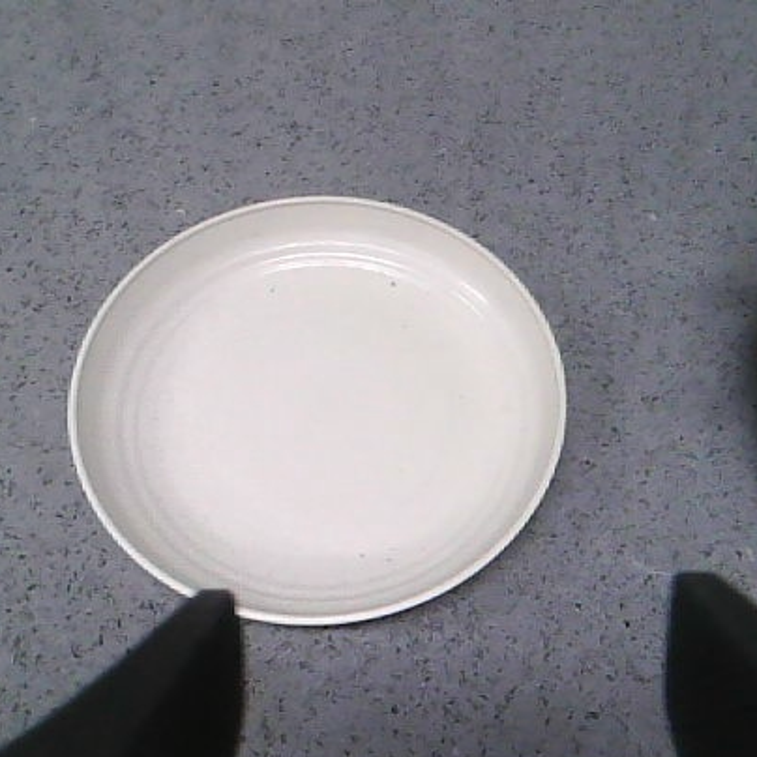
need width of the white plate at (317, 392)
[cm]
19.3

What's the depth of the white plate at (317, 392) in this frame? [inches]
15.6

